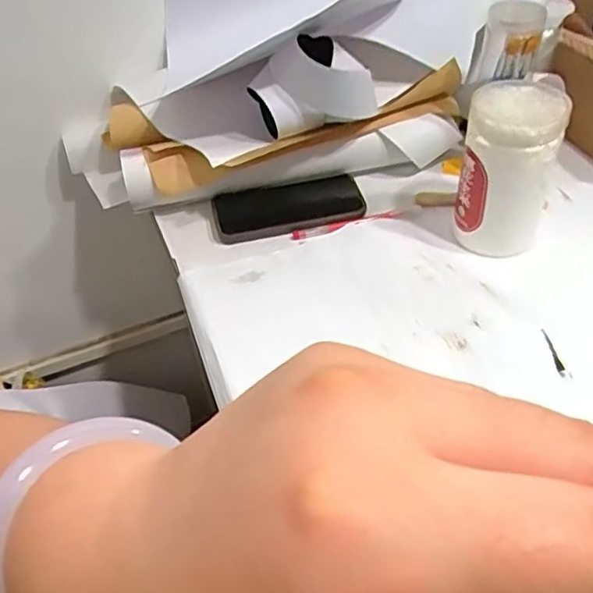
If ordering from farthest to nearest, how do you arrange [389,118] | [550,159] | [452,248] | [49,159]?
1. [49,159]
2. [389,118]
3. [452,248]
4. [550,159]

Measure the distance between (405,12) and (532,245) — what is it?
361 millimetres

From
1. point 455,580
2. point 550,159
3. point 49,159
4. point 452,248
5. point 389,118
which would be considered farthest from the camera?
point 49,159

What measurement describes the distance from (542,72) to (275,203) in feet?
1.21

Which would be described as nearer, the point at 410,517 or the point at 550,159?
the point at 410,517

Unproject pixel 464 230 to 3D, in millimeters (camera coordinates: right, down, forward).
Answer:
(168, -66, 619)

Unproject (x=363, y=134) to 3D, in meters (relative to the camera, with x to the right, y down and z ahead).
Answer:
(0.076, -0.183, 0.700)

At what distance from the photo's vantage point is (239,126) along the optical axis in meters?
0.73

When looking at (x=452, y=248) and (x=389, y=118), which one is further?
(x=389, y=118)

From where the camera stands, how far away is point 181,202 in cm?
70.7

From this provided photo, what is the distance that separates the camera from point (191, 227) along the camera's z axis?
2.244 ft

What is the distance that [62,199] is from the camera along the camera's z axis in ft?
2.78

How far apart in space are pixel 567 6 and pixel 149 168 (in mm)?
524

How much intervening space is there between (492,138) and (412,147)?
0.605 ft

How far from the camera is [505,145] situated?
54.7 centimetres

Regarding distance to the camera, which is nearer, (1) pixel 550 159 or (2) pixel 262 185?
(1) pixel 550 159

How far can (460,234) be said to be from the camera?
2.062ft

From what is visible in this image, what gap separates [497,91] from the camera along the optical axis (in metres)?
0.56

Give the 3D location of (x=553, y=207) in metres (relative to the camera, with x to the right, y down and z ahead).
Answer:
(0.276, -0.095, 0.666)

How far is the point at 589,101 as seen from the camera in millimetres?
726

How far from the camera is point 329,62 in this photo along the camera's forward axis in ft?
2.05

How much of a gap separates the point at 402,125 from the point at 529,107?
18.7 centimetres

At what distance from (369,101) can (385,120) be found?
4.7 cm
